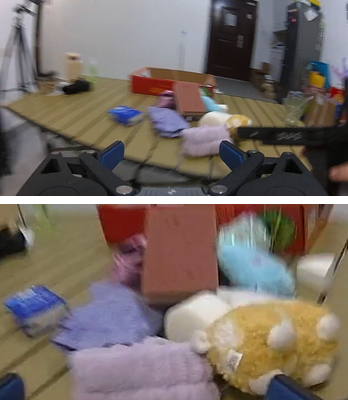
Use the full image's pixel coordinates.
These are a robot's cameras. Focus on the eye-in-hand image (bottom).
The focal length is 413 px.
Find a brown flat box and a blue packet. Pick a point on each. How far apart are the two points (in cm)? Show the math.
Brown flat box: at (180, 254), depth ≈ 38.8 cm
Blue packet: at (36, 306), depth ≈ 43.7 cm
Offset across the image ≈ 16.1 cm
Depth offset = 43.7 - 38.8 = 4.9 cm
Distance = sqrt(offset across the image^2 + depth offset^2) = sqrt(16.1^2 + 4.9^2) = 16.8 cm
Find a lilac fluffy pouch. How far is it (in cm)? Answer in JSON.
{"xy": [144, 389], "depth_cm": 25.7}
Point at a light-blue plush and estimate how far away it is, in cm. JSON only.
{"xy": [255, 265], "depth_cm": 37.2}
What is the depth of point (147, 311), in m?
0.378
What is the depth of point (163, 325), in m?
0.375
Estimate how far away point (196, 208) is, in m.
0.415
